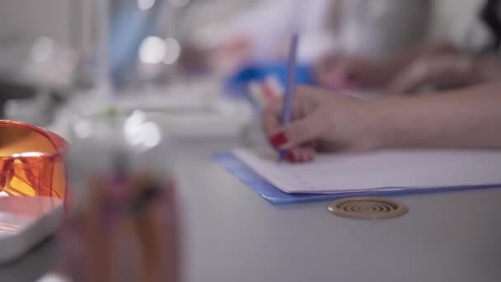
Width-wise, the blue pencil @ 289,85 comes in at 0.9 cm.
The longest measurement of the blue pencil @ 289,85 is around 13.1 cm.
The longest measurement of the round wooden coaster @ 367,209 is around 6.9 cm.
